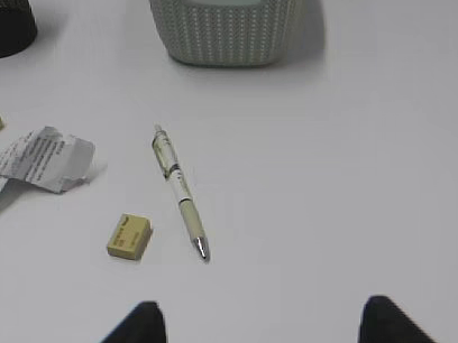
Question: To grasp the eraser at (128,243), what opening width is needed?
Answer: Something like 1.0 inches.

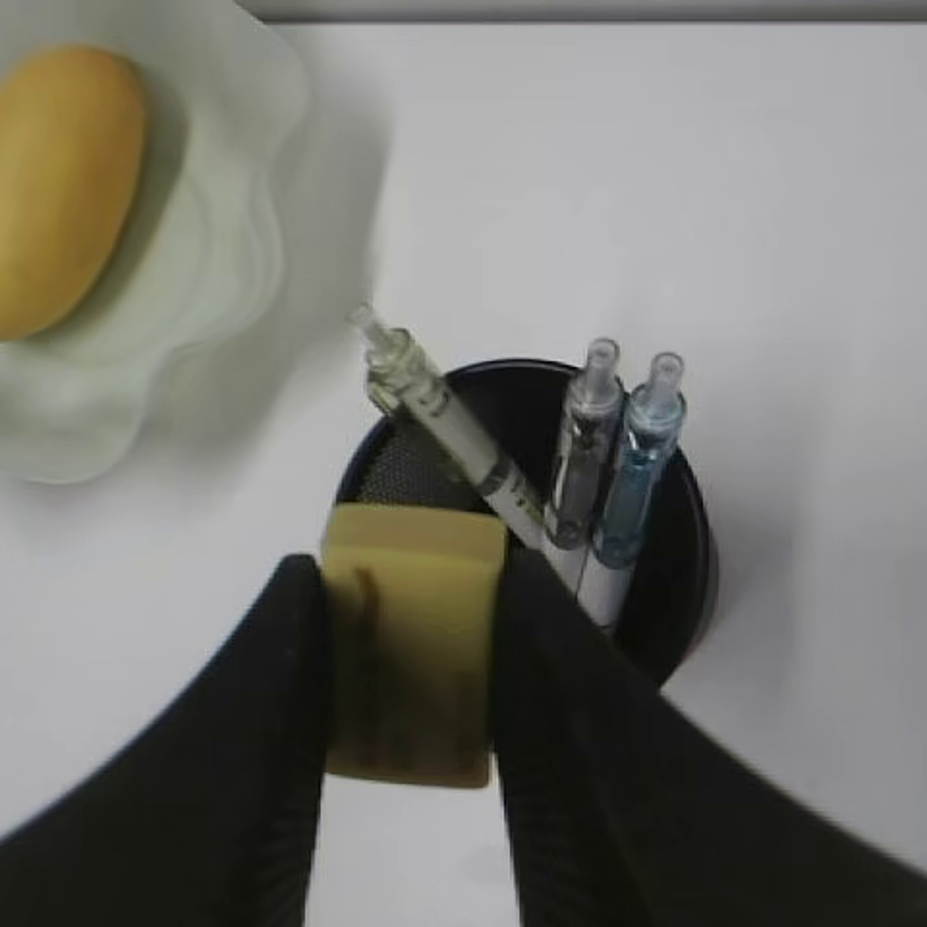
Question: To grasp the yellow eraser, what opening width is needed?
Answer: Something like 0.7 inches.

